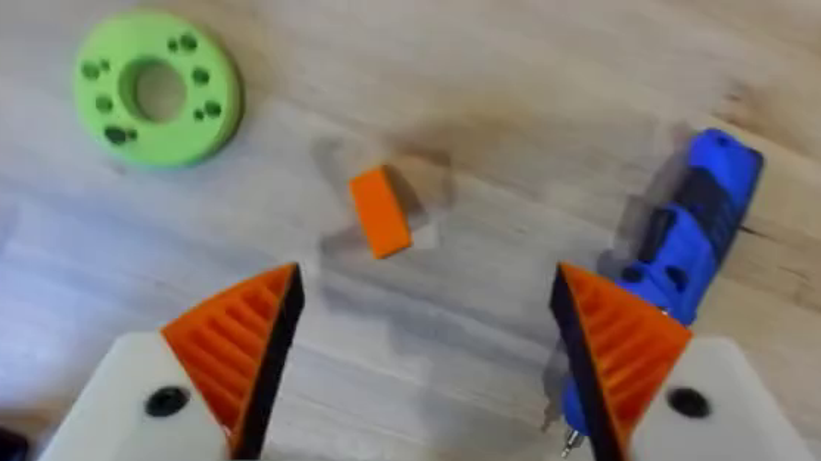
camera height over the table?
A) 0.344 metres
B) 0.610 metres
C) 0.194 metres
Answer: A
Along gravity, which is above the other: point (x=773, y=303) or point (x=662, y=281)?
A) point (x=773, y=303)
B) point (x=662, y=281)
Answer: B
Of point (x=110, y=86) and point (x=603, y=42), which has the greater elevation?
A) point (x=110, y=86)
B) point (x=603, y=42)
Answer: A
